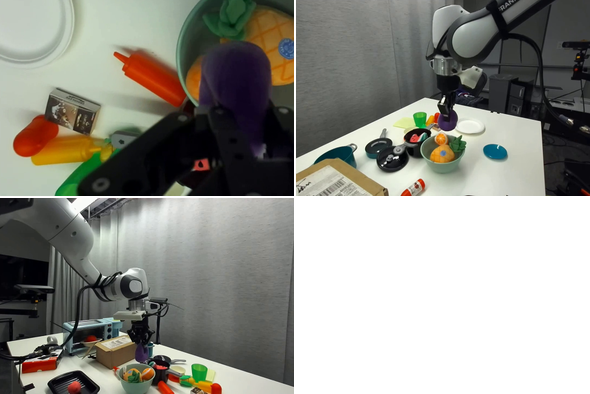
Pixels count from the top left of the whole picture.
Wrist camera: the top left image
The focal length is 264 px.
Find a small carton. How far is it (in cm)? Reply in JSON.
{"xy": [71, 112], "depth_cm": 39.7}
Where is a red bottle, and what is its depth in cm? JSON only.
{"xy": [154, 79], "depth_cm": 35.3}
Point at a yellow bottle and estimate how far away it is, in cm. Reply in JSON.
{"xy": [65, 149], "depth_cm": 41.0}
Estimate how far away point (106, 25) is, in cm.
36.4
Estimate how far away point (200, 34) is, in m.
0.299
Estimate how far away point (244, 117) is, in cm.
13.0
